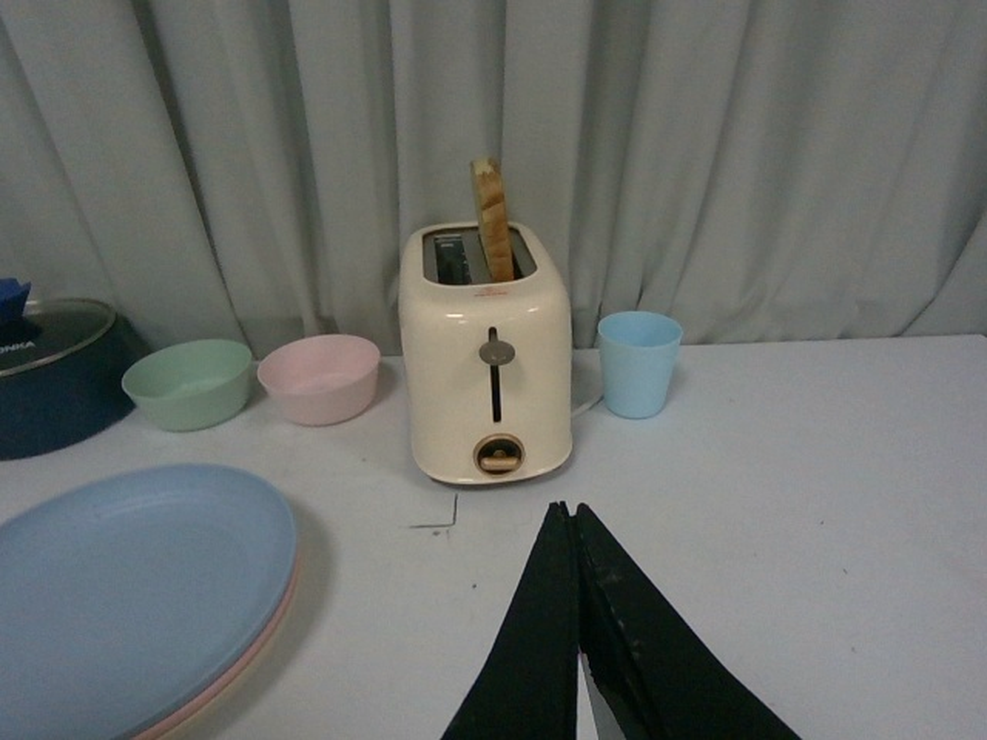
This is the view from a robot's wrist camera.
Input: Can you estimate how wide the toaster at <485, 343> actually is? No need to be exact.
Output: 124 mm wide.
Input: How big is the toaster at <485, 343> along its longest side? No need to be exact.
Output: Looks like 200 mm.
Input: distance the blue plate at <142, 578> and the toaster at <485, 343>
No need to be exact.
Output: Roughly 287 mm in a straight line.
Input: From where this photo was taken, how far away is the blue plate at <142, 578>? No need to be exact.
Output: Maybe 420 mm.
